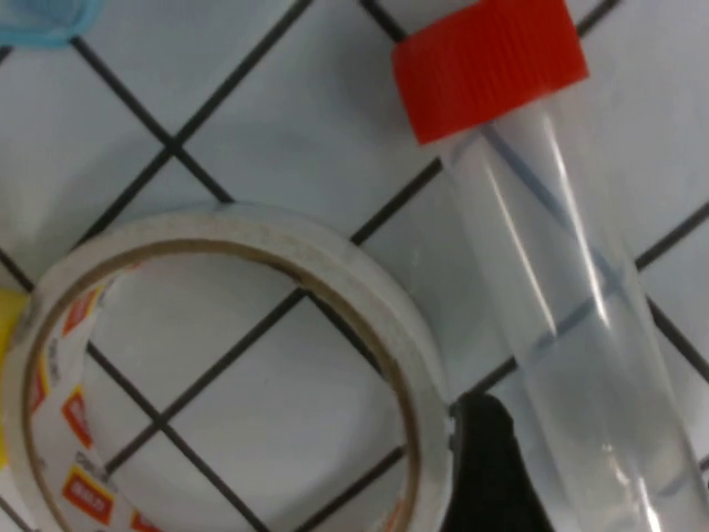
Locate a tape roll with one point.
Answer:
(278, 227)

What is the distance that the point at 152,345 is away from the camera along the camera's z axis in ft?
0.520

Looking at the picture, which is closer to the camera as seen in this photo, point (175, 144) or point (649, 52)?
point (649, 52)

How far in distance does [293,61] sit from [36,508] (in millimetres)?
111

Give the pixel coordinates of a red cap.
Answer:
(490, 61)

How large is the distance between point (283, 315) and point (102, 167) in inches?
2.08

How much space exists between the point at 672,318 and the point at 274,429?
0.089 metres

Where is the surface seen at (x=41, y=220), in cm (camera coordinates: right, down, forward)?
(-7.4, -1.2, 15.9)

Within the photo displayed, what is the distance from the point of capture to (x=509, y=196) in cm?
12.7

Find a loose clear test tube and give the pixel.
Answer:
[559,323]

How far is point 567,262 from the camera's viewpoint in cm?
12.6

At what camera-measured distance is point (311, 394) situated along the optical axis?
153mm

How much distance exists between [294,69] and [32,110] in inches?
2.46

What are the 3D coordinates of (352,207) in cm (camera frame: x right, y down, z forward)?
(-0.1, -1.4, 14.4)

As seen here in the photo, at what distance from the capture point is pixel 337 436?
0.505ft

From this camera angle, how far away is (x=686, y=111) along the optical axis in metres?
0.129

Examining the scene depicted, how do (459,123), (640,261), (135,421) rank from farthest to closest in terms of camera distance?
1. (135,421)
2. (640,261)
3. (459,123)

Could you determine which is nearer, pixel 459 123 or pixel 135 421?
pixel 459 123

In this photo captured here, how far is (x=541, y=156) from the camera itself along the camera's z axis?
124 millimetres

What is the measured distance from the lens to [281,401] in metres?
0.155
